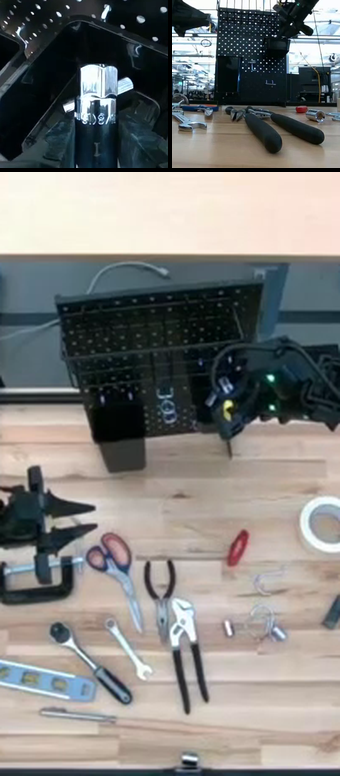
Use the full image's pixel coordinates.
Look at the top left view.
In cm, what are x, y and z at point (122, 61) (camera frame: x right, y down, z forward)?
(3.0, -1.8, 15.7)

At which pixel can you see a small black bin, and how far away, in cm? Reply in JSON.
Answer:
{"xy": [30, 127], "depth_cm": 15.5}

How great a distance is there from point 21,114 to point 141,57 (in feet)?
0.307

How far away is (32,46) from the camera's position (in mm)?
268

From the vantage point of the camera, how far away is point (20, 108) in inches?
5.39

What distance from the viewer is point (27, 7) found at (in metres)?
0.204

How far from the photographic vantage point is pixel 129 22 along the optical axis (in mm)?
143

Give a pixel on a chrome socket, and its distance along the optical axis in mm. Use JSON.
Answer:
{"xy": [96, 106], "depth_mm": 91}

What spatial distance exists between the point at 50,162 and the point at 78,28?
115 mm

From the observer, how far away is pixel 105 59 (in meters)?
0.167

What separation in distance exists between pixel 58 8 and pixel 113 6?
5.7 centimetres

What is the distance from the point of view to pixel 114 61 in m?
0.163

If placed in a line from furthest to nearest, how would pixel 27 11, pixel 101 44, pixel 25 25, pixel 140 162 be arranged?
pixel 25 25 > pixel 27 11 > pixel 101 44 > pixel 140 162

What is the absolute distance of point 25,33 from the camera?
0.828 feet

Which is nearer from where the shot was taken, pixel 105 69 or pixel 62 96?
pixel 105 69

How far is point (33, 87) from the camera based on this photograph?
5.53 inches

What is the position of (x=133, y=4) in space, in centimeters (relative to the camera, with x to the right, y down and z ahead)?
(3.1, -5.1, 13.0)

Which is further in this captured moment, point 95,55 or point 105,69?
point 95,55

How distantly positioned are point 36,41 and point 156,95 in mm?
161
